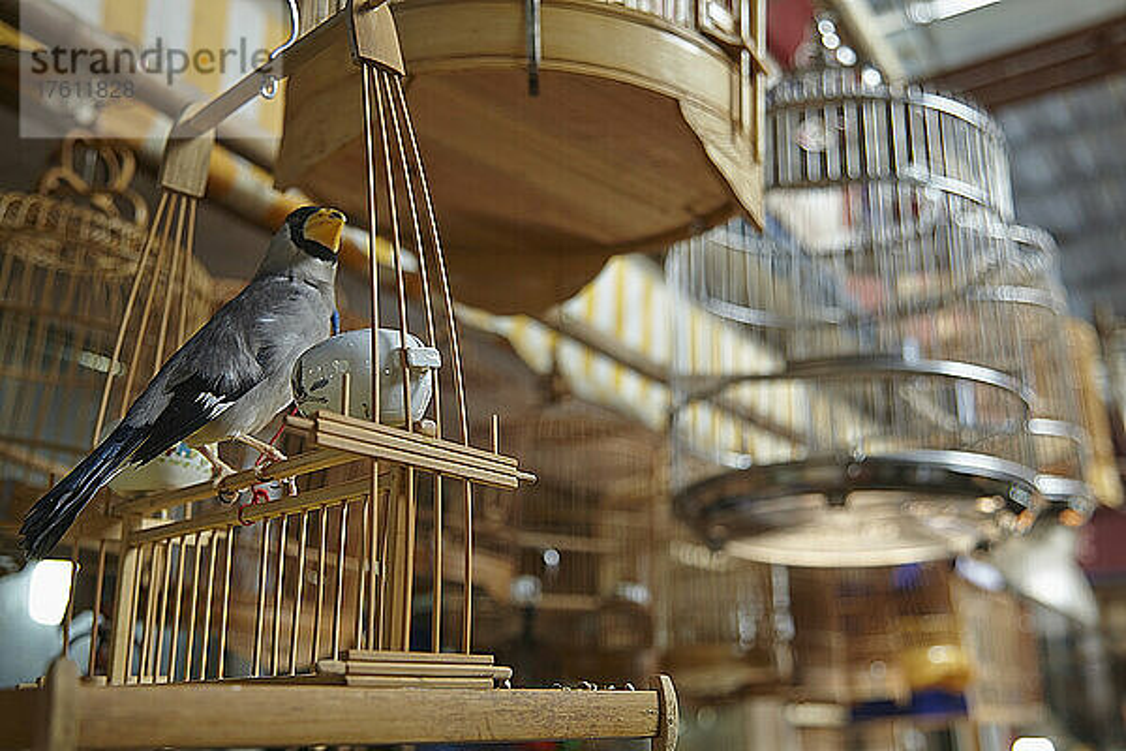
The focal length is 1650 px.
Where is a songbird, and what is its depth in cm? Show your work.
Pixel: (216, 372)
Opposite edges: (32, 556), (344, 218)
Size in pixels = sqrt((344 - 32)**2 + (556 - 218)**2) = 460 px
Physical size ~ 19.6 cm
Distance from the camera = focal length * physical size / size in pixels = 1650 * 19.6 / 460 = 70.3 cm
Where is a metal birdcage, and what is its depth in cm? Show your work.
Pixel: (858, 338)
Opposite edges: (832, 564), (888, 87)
Size in pixels = sqrt((888 - 832)**2 + (564 - 87)**2) = 480 px
Physical size ~ 44.2 cm
Distance from the camera = focal length * physical size / size in pixels = 1650 * 44.2 / 480 = 151.9 cm
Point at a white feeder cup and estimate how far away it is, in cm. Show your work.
Pixel: (359, 365)
Opposite edges: (293, 378), (440, 367)
Size in pixels = sqrt((440 - 293)**2 + (378 - 367)**2) = 147 px
Physical size ~ 6.1 cm
Distance from the camera = focal length * physical size / size in pixels = 1650 * 6.1 / 147 = 68.5 cm
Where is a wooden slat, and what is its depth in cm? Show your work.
Pixel: (233, 483)
Opposite edges: (113, 511), (355, 457)
Size in pixels = sqrt((355 - 113)**2 + (511 - 457)**2) = 248 px
Physical size ~ 10.0 cm
Distance from the camera = focal length * physical size / size in pixels = 1650 * 10.0 / 248 = 66.5 cm
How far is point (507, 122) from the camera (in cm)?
87.1
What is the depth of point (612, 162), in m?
0.89
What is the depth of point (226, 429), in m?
0.70
